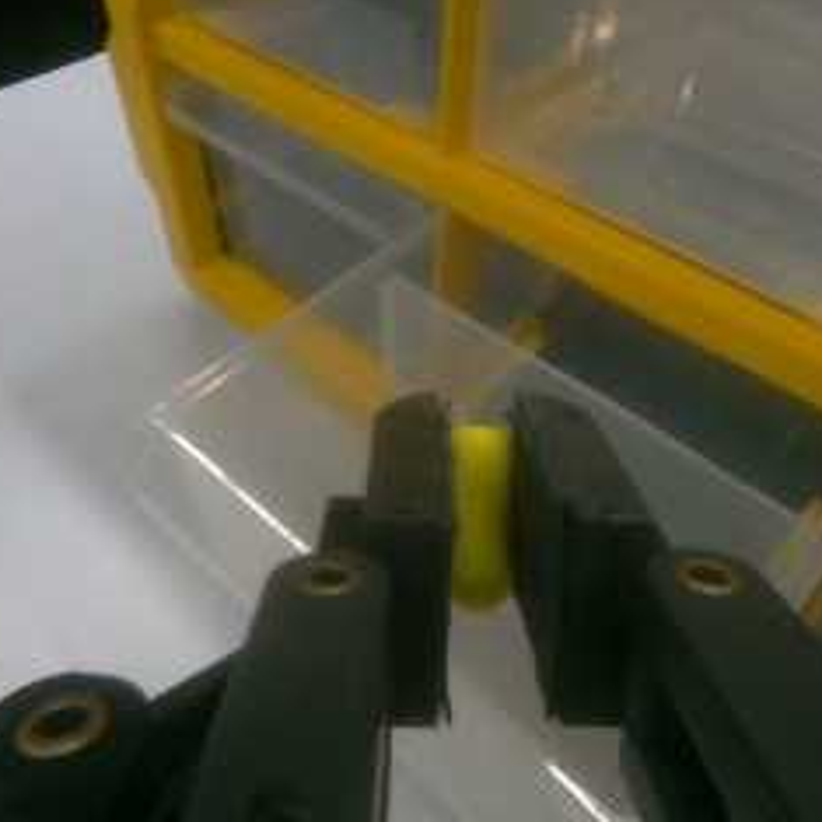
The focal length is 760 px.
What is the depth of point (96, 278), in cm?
34.1
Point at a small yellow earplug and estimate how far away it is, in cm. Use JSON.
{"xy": [477, 515], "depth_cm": 9.8}
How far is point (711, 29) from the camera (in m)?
0.12
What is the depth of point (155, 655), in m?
0.23
